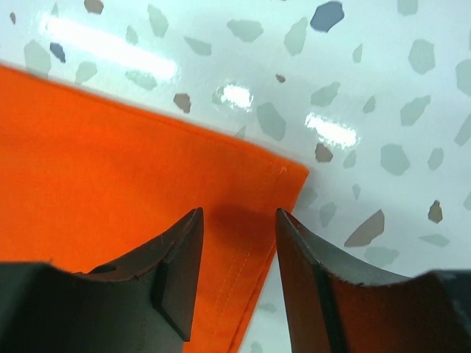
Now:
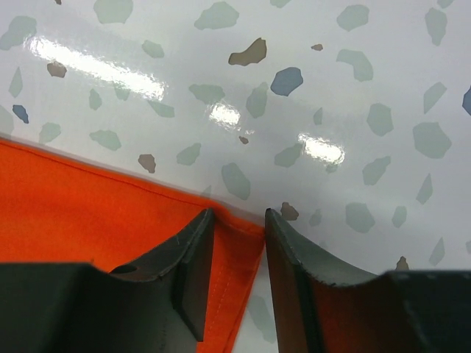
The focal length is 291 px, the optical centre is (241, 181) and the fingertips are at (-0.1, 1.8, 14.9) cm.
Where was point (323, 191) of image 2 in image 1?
[358, 132]
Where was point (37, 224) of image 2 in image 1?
[72, 164]
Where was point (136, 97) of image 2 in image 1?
[173, 34]
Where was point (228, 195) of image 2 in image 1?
[262, 135]
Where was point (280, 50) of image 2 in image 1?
out of view
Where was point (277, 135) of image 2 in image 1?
[314, 74]
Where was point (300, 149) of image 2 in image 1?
[338, 88]
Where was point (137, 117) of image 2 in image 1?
[174, 54]
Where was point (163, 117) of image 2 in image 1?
[200, 55]
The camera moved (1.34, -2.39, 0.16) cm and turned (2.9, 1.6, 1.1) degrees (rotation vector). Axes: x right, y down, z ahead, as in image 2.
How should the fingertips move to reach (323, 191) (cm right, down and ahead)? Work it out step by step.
Same point in image 1: (358, 132)
Lens distortion: small
Corrected for the turn = (358, 132) rotated by (-2.9, -1.6, -1.1) degrees = (347, 145)
Shift in y = 145 - 191 = -46 px
Pixels from centre = 145 - 181 = -36 px
Depth = (focal length * move down - pixels from centre * move ahead) / shift = (291 * (-2.39) - (-36) * 0.16) / (-46) = (-695.49 - (-5.76)) / (-46) = -689.73 / (-46) = 15.0 cm
Right of the camera = (x - centre x) * depth / focal length = (323 - 241) * 15.0 / 291 = 4.2 cm
Down from the camera = (y - centre y) * depth / focal length = (191 - 181) * 15.0 / 291 = 0.5 cm
From the fingertips = (right, down, depth) - fingertips = (4.2, 0.5, 15.0) - (-0.1, 1.8, 14.9) = (4.3, -1.3, 0.1) cm
Would closing now pinch that exact spot? maybe
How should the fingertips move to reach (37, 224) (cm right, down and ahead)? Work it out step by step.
Same point in image 1: (72, 164)
Lens distortion: small
Corrected for the turn = (72, 164) rotated by (-2.9, -1.6, -1.1) degrees = (61, 182)
Shift in y = 182 - 224 = -42 px
Pixels from centre = 182 - 181 = 1 px
Depth = (focal length * move down - pixels from centre * move ahead) / shift = (291 * (-2.39) - 1 * 0.16) / (-42) = (-695.49 - 0.16) / (-42) = -695.65 / (-42) = 16.6 cm
Right of the camera: about -11.9 cm
Down from the camera: about 2.5 cm
From the fingertips = (right, down, depth) - fingertips = (-11.9, 2.5, 16.6) - (-0.1, 1.8, 14.9) = (-11.8, 0.7, 1.7) cm
Would closing now pinch that exact spot? no
